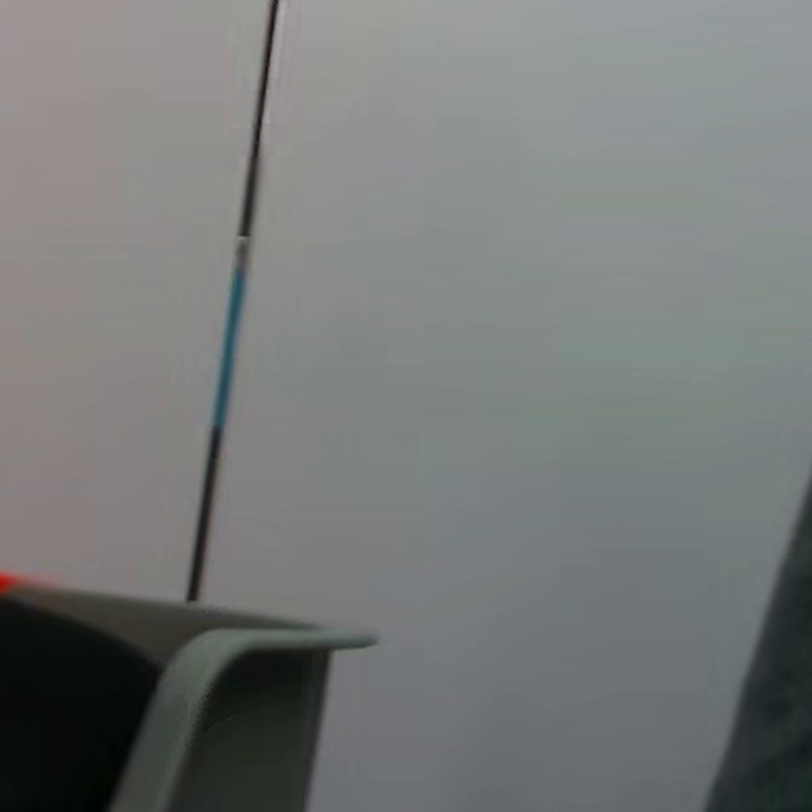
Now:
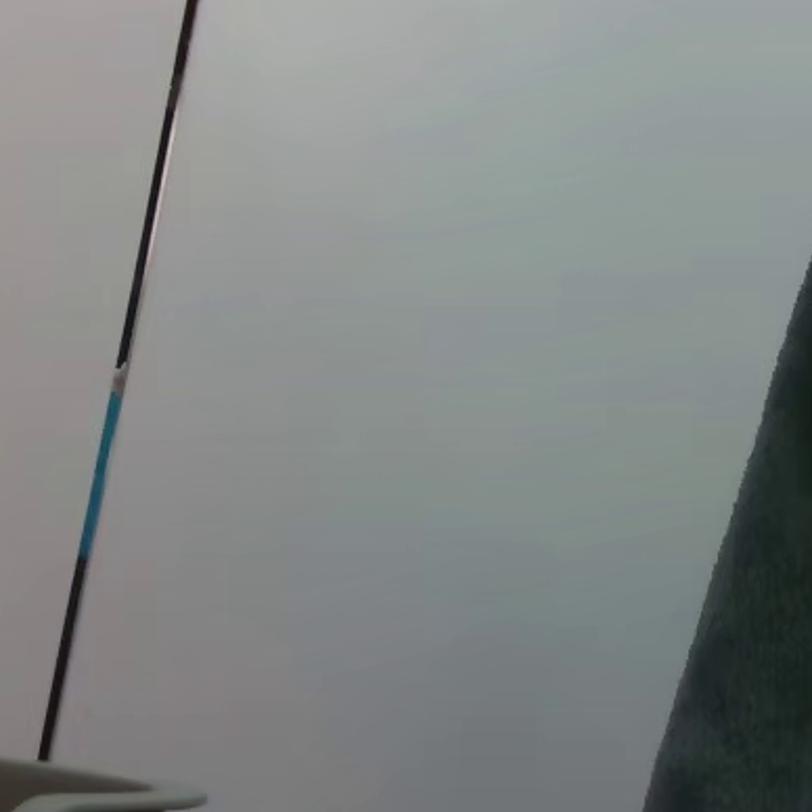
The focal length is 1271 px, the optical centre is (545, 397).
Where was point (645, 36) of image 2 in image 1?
out of view
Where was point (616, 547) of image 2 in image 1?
[756, 417]
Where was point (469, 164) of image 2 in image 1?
[597, 10]
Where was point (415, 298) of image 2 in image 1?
[542, 157]
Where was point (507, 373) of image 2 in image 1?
[640, 236]
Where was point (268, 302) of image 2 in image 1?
[391, 164]
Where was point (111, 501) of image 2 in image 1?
[242, 371]
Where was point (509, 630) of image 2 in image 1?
[646, 503]
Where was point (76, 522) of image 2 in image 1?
[208, 393]
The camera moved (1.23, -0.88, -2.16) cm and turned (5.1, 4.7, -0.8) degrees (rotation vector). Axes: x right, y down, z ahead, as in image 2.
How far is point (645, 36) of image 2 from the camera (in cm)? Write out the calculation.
Same point in image 1: out of view, so can't triangulate
Depth ≈ 56.8 cm
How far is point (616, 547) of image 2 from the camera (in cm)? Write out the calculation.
Same point in image 1: (756, 417)
Lens distortion: small
Corrected for the turn = (756, 417) rotated by (-5.1, -4.7, 0.8) degrees = (650, 532)
Disparity in x = 650 − 616 = 34 px
Pixels from centre = 650 − 545 = 105 px
Depth = (focal length × move right − pixels from centre × move ahead) ÷ disparity = (1271 × 1.23 − 105 × (-2.16)) ÷ 34 = (1563.33 − (-226.8)) ÷ 34 = 1790.13 ÷ 34 = 52.7 cm
